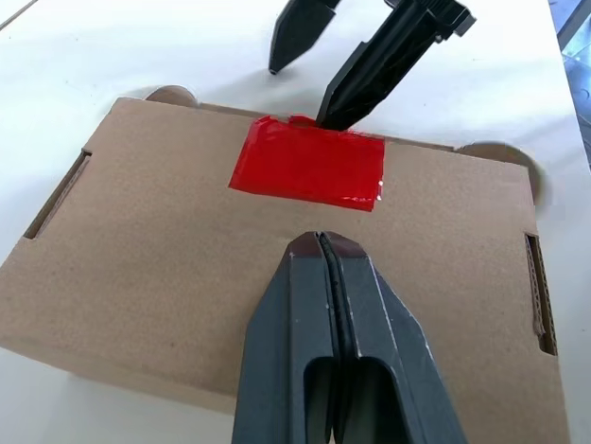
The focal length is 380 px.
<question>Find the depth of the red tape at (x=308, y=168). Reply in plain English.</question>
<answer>From the viewpoint of this photo, the red tape at (x=308, y=168) is 12.7 cm away.</answer>
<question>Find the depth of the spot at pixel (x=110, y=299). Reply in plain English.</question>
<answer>From the viewpoint of this photo, the spot at pixel (x=110, y=299) is 9.8 cm away.</answer>
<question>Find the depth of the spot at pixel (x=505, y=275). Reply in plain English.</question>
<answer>From the viewpoint of this photo, the spot at pixel (x=505, y=275) is 10.5 cm away.</answer>
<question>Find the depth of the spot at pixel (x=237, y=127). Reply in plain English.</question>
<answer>From the viewpoint of this photo, the spot at pixel (x=237, y=127) is 13.8 cm away.</answer>
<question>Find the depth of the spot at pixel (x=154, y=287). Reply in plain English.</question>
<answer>From the viewpoint of this photo, the spot at pixel (x=154, y=287) is 10.1 cm away.</answer>
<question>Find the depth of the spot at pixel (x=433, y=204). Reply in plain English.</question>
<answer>From the viewpoint of this photo, the spot at pixel (x=433, y=204) is 11.9 cm away.</answer>
